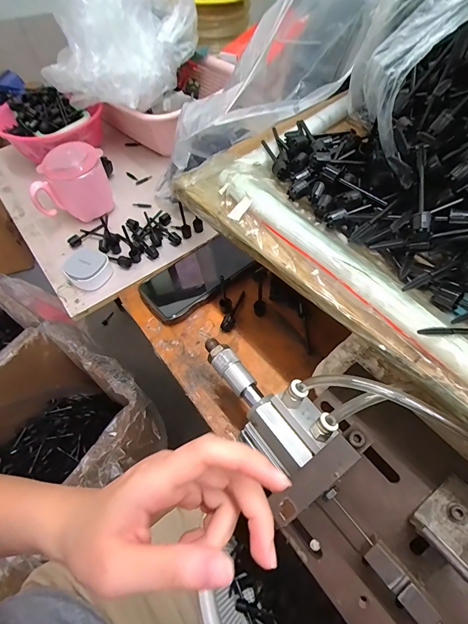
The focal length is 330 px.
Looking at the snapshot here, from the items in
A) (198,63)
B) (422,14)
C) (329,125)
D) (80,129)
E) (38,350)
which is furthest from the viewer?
(38,350)

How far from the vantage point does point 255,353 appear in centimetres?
38.5

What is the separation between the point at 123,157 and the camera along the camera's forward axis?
62.3 centimetres

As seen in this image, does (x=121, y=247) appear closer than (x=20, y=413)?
Yes

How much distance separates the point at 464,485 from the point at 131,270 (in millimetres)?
431

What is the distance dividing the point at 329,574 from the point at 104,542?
0.605 feet

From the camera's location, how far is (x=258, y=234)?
0.975 ft

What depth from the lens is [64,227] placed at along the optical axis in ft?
1.71

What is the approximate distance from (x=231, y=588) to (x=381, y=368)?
0.39m

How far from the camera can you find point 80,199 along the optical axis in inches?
19.79

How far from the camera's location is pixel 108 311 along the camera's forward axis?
125.1 cm

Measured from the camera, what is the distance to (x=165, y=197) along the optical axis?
546mm

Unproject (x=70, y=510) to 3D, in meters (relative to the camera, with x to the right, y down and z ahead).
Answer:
(-0.101, 0.123, 0.205)

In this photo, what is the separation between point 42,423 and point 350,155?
873mm

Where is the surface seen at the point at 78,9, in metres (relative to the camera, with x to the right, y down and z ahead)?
(-0.225, -0.438, 0.480)

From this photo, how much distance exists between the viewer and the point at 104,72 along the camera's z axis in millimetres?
498

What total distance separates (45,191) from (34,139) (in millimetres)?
134

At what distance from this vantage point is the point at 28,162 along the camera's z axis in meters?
0.59

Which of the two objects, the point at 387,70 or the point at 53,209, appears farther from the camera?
the point at 53,209

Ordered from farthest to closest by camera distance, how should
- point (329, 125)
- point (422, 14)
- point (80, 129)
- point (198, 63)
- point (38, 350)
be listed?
point (38, 350), point (198, 63), point (80, 129), point (329, 125), point (422, 14)

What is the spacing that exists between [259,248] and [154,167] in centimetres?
41.4

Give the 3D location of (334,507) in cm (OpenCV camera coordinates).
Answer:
(8.2, 15.9, 27.1)

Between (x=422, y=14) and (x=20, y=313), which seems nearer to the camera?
(x=422, y=14)
